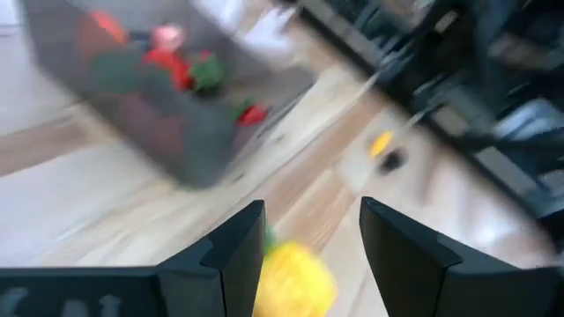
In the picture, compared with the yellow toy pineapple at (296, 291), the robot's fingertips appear higher.
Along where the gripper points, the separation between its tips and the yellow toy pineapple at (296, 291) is 3.4 cm.
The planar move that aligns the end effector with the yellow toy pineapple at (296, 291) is 0.3 cm left and 7.4 cm down.
